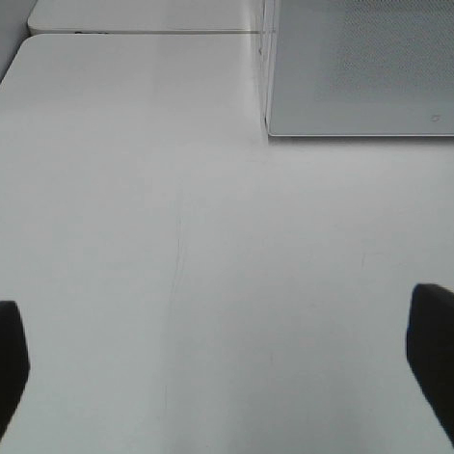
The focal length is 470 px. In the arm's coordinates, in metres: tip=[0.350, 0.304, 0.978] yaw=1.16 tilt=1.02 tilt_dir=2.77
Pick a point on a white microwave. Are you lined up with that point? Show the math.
White microwave: at (353, 66)
Where the gripper would land if lowered vertically: below the picture
Offset right in the picture ≈ 0.125 m
Offset up in the picture ≈ 0.357 m
Picture right, in the arm's axes = (cos(yaw), sin(yaw)) = (cos(1.16), sin(1.16)) = (0.399, 0.917)
Picture up, in the arm's axes = (-sin(yaw), cos(yaw)) = (-0.917, 0.399)
Move = offset right × picture right + offset up × picture up = 0.125 × (0.399, 0.917) + 0.357 × (-0.917, 0.399) = (-0.277, 0.257) m
Target = tip + move = (0.350, 0.304) + (-0.277, 0.257) = (0.073, 0.561) m
Distance to move = √((-0.277)² + 0.257²) = 0.378 m
Lined up (within 0.02 m)? 0.378 ≥ 0.02, so no
